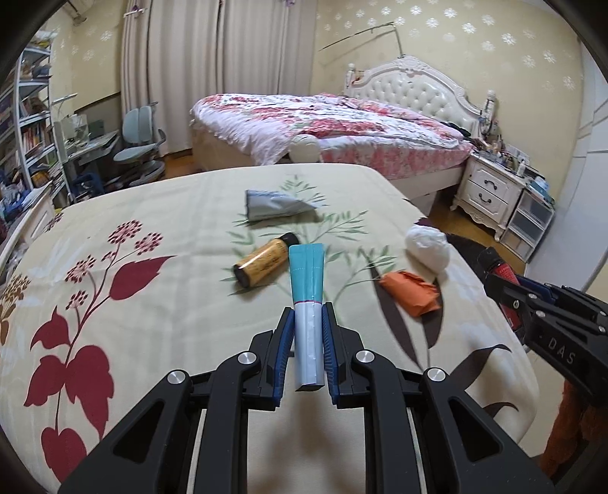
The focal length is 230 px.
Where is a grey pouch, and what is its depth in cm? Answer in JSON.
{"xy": [262, 205], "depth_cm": 26.2}
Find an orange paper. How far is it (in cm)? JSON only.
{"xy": [417, 295], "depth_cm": 18.6}
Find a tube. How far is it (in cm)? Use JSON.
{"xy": [307, 258], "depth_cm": 14.8}
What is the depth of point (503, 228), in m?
1.36
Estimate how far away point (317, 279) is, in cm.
13.4
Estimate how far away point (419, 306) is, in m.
0.18
